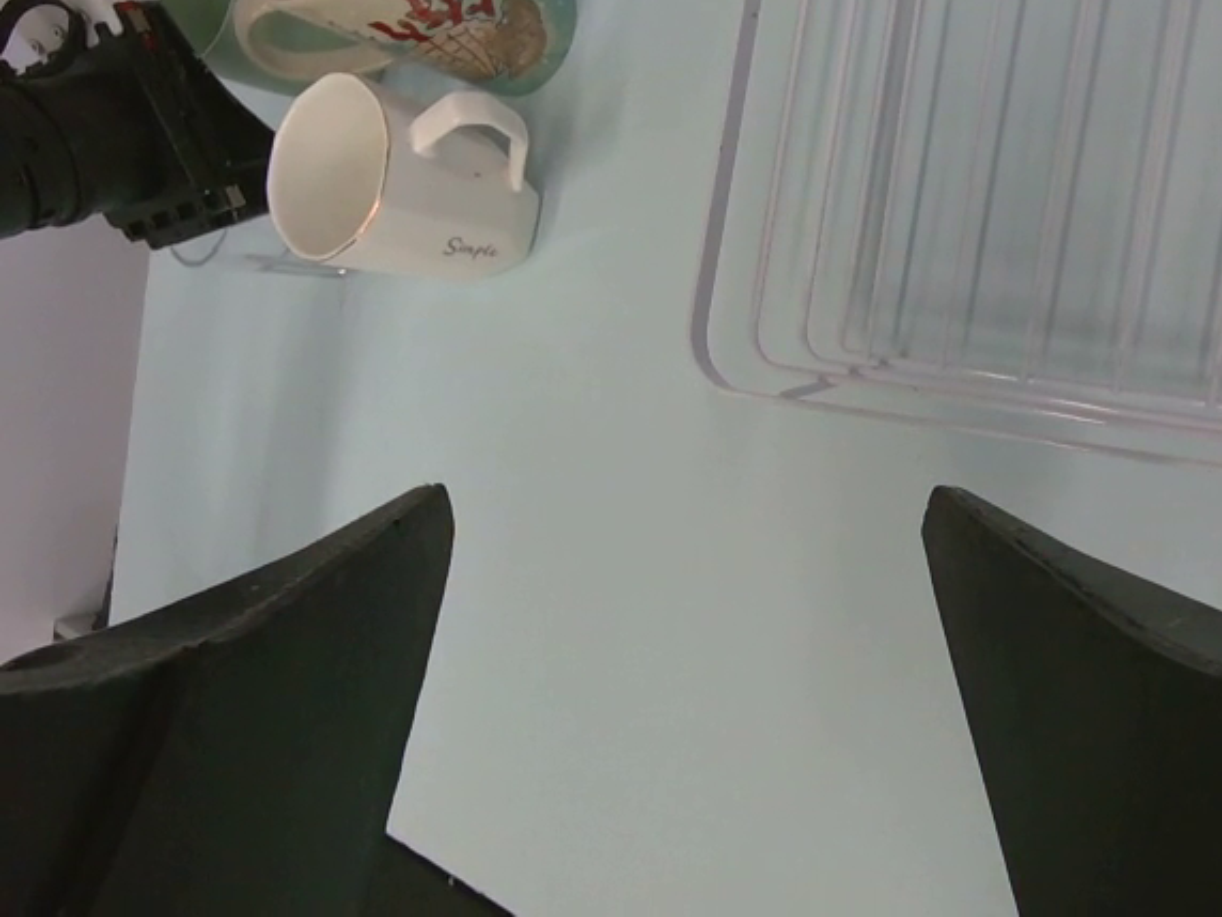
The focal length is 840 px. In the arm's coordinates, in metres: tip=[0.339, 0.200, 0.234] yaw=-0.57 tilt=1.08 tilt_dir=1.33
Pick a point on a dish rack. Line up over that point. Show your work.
Dish rack: at (1041, 178)
Where the gripper would land: (972, 496)
Gap right in the picture ≈ 0.032 m
Gap up in the picture ≈ 0.120 m
Picture right, in the arm's axes = (cos(yaw), sin(yaw)) = (cos(-0.57), sin(-0.57)) = (0.842, -0.540)
Picture up, in the arm's axes = (-sin(yaw), cos(yaw)) = (0.540, 0.842)
Move = gap right × picture right + gap up × picture up = 0.032 × (0.842, -0.540) + 0.120 × (0.540, 0.842) = (0.092, 0.084) m
Target = tip + move = (0.339, 0.200) + (0.092, 0.084) = (0.431, 0.284) m
Distance to move = √(0.092² + 0.084²) = 0.125 m
Lined up to begin with (within 0.02 m)? 0.125 ≥ 0.02, so no
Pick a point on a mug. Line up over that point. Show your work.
Mug: at (453, 223)
Where the gripper would land: (972, 496)
Gap right in the picture ≈ -0.212 m
Gap up in the picture ≈ 0.128 m
Picture right, in the arm's axes = (cos(yaw), sin(yaw)) = (cos(-0.57), sin(-0.57)) = (0.842, -0.540)
Picture up, in the arm's axes = (-sin(yaw), cos(yaw)) = (0.540, 0.842)
Move = gap right × picture right + gap up × picture up = -0.212 × (0.842, -0.540) + 0.128 × (0.540, 0.842) = (-0.109, 0.222) m
Target = tip + move = (0.339, 0.200) + (-0.109, 0.222) = (0.230, 0.422) m
Distance to move = √((-0.109)² + 0.222²) = 0.247 m
Lined up to begin with (within 0.02 m)? 0.247 ≥ 0.02, so no
